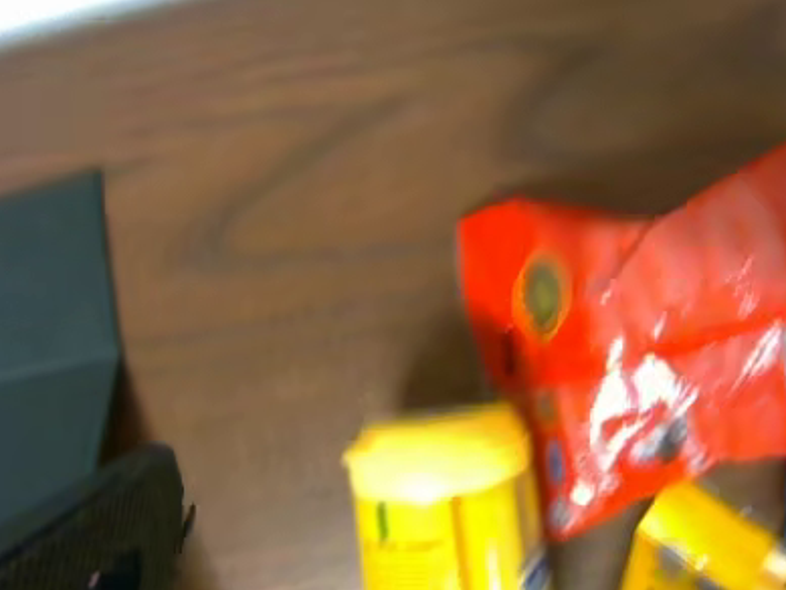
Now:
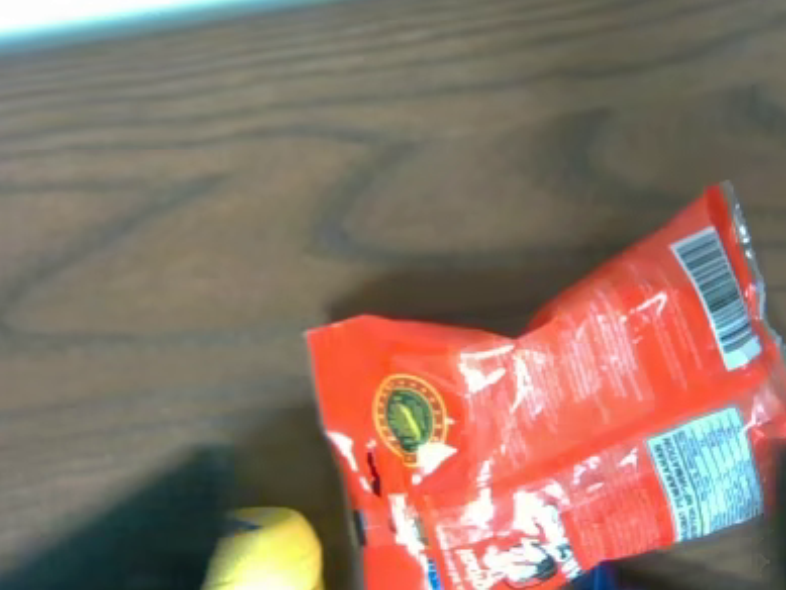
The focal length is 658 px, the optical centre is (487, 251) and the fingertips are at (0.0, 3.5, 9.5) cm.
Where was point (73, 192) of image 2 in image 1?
[270, 121]
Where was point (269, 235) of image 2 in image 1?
[460, 145]
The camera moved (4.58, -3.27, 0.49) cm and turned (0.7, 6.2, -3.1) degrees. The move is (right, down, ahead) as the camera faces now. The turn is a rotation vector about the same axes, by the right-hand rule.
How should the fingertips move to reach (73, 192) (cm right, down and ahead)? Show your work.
In image 1: (270, 121)
Lens distortion: small
With the camera's turn undone = (270, 121) rotated by (-0.7, -6.2, 3.1) degrees = (196, 110)
Parallax in x = 196 - 73 = 123 px
Pixels from centre = 196 - 487 = -291 px
Depth = (focal length · move right - pixels from centre · move ahead) / parallax = (658 · 4.58 - (-291) · 0.49) / 123 = (3013.64 - (-142.59)) / 123 = 3156.23 / 123 = 25.7 cm
Right of the camera ≈ -16.4 cm
Down from the camera ≈ -2.3 cm
Offset = (right, down, depth) - fingertips = (-16.4, -2.3, 25.7) - (0.0, 3.5, 9.5) = (-16.4, -5.8, 16.2) cm
Would closing now pinch that exact spot? no
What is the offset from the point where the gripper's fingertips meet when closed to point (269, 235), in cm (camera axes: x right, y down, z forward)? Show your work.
In image 1: (460, 145)
Lens distortion: small
With the camera's turn undone = (460, 145) rotated by (-0.7, -6.2, 3.1) degrees = (394, 149)
Parallax in x = 394 - 269 = 125 px
Pixels from centre = 394 - 487 = -93 px
Depth = (focal length · move right - pixels from centre · move ahead) / parallax = (658 · 4.58 - (-93) · 0.49) / 125 = (3013.64 - (-45.57)) / 125 = 3059.21 / 125 = 24.5 cm
Right of the camera = (x - centre x) · depth / focal length = (269 - 487) · 24.5 / 658 = -8.1 cm
Down from the camera = (y - centre y) · depth / focal length = (235 - 251) · 24.5 / 658 = -0.6 cm
Offset = (right, down, depth) - fingertips = (-8.1, -0.6, 24.5) - (0.0, 3.5, 9.5) = (-8.1, -4.1, 15.0) cm
Would closing now pinch that exact spot? no
